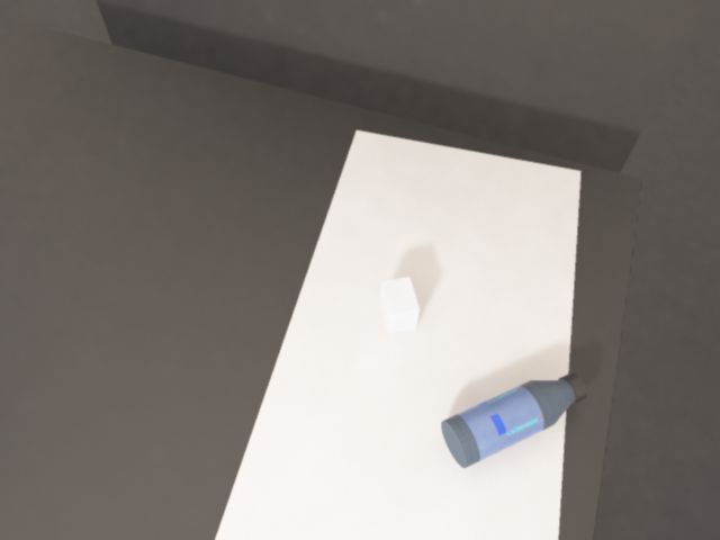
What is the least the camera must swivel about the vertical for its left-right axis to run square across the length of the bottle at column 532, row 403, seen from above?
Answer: 64 degrees.
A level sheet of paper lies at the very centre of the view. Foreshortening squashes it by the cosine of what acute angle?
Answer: 34 degrees.
